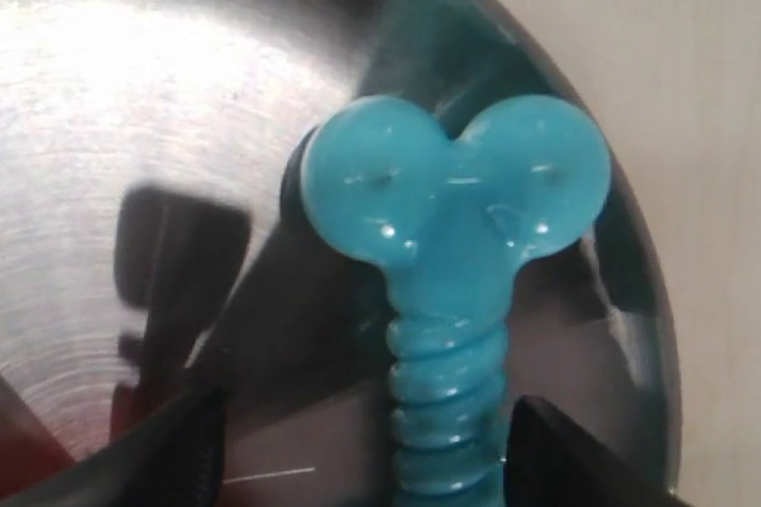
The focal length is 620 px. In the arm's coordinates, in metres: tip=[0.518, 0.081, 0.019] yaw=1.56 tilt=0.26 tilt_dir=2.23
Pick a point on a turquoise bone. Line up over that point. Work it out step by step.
Turquoise bone: at (450, 317)
Spot straight below the gripper: (337, 401)
Gap right in the image ~ 0.018 m
Gap up in the image ~ 0.026 m
Image right, in the arm's axes = (cos(yaw), sin(yaw)) = (cos(1.56), sin(1.56)) = (0.011, 1.000)
Image up, in the arm's axes = (-sin(yaw), cos(yaw)) = (-1.000, 0.011)
Move = gap right * image right + gap up * image up = 0.018 * (0.011, 1.000) + 0.026 * (-1.000, 0.011) = (-0.026, 0.018) m
Target = tip + move = (0.518, 0.081) + (-0.026, 0.018) = (0.492, 0.099) m
Distance to move = sqrt((-0.026)**2 + 0.018**2) = 0.032 m
Lined up before moving (within 0.02 m)? 0.032 >= 0.02, so no
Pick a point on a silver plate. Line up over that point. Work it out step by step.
Silver plate: at (79, 153)
Spot straight below the gripper: (337, 401)
Gap right in the image ~ -0.053 m
Gap up in the image ~ 0.055 m
Image right, in the arm's axes = (cos(yaw), sin(yaw)) = (cos(1.56), sin(1.56)) = (0.011, 1.000)
Image up, in the arm's axes = (-sin(yaw), cos(yaw)) = (-1.000, 0.011)
Move = gap right * image right + gap up * image up = -0.053 * (0.011, 1.000) + 0.055 * (-1.000, 0.011) = (-0.056, -0.052) m
Target = tip + move = (0.518, 0.081) + (-0.056, -0.052) = (0.462, 0.029) m
Distance to move = sqrt((-0.056)**2 + (-0.052)**2) = 0.076 m
Lined up before moving (within 0.02 m)? 0.076 >= 0.02, so no
